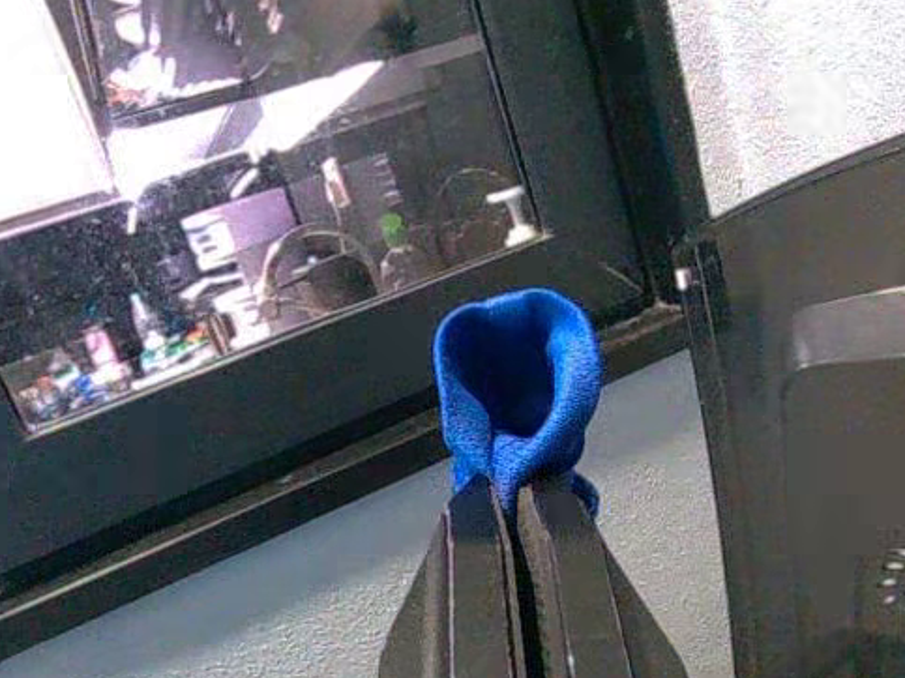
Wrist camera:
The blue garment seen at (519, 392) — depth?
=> The camera is 0.119 meters from the blue garment seen at (519, 392).
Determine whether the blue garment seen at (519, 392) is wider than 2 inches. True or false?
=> false
